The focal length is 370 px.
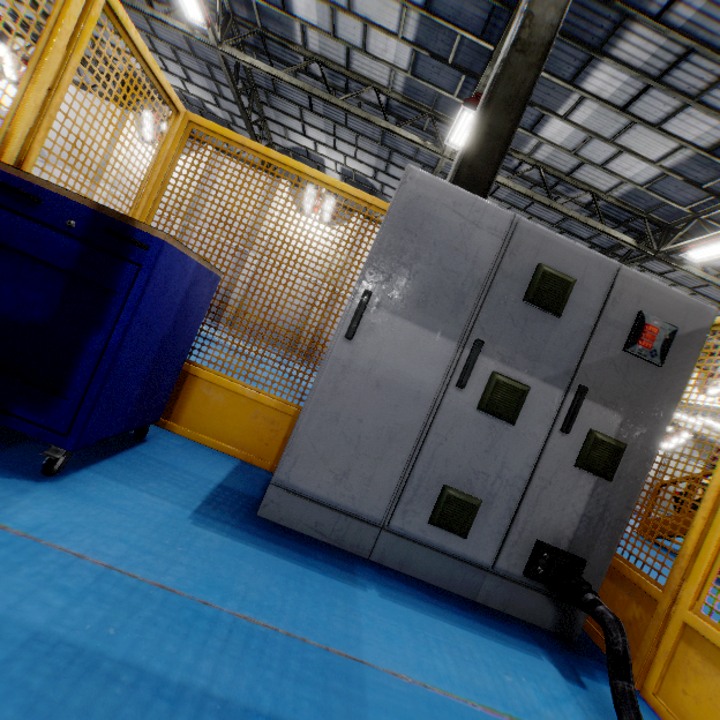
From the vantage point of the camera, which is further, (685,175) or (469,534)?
(685,175)

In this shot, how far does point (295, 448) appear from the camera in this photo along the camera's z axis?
6.85 ft

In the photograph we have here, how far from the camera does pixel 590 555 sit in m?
2.19

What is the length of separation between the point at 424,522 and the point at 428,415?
614 mm

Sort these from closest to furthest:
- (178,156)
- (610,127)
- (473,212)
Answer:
(473,212)
(178,156)
(610,127)

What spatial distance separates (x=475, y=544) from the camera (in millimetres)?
2148

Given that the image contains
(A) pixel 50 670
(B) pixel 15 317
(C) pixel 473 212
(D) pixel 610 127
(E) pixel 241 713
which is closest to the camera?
(A) pixel 50 670

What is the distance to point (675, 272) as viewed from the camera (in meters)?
14.4

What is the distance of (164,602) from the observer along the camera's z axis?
4.20 feet

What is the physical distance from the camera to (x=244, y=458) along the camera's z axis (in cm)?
281

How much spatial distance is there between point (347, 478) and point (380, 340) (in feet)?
2.64

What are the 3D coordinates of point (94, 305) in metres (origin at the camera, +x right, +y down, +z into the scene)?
(-1.21, -0.25, 1.69)

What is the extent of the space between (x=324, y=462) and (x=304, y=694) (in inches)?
41.2

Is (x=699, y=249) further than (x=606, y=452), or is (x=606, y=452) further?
(x=699, y=249)

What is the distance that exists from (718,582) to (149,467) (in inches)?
361

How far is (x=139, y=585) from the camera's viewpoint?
131 centimetres

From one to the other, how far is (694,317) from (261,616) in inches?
110

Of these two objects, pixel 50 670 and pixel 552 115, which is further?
pixel 552 115

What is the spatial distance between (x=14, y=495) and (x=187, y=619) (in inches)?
35.2

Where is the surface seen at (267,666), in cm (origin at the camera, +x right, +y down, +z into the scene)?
(-30, 100, 121)

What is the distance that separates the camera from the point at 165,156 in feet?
9.02

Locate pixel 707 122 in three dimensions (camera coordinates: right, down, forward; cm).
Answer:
(791, -538, 837)

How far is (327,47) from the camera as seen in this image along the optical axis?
1093 cm
